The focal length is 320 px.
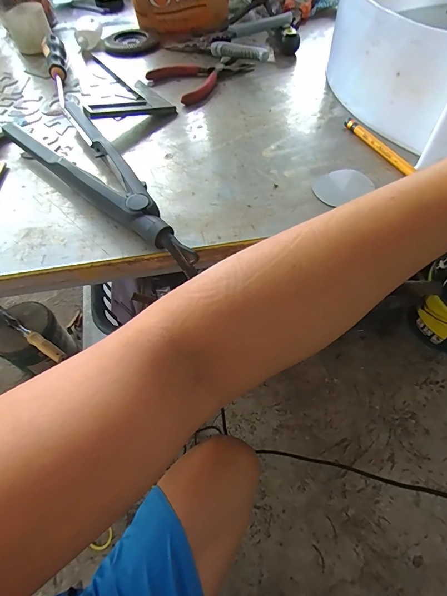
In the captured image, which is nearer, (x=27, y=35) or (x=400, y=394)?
(x=27, y=35)

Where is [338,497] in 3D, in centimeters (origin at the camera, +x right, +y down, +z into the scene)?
(28.7, 49.9, 80.9)

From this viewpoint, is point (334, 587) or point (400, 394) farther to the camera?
point (400, 394)

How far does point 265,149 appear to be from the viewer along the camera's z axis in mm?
367

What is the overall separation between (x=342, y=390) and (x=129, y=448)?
0.91 m

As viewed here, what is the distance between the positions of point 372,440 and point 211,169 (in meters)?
0.85

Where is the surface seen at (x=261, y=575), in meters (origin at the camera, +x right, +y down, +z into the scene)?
(0.087, 0.632, 0.737)

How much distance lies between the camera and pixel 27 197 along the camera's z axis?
1.113 ft

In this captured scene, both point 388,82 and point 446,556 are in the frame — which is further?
point 446,556

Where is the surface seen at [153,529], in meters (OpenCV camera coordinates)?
(-0.103, 0.341, 0.478)

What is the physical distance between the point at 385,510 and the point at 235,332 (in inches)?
34.57

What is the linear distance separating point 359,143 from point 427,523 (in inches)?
35.38

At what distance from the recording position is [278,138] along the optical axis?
379 millimetres

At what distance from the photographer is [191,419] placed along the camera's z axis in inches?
7.87

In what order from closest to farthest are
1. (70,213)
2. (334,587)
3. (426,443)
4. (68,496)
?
1. (68,496)
2. (70,213)
3. (334,587)
4. (426,443)

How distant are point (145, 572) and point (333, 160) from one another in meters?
0.59

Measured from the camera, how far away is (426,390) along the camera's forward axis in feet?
3.13

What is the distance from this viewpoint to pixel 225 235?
0.971ft

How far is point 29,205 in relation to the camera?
33.0cm

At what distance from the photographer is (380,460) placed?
0.86 m

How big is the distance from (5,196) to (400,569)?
3.405 feet

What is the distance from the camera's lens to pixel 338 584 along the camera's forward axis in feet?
2.36

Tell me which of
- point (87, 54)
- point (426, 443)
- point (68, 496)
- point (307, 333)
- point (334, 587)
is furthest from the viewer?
point (426, 443)
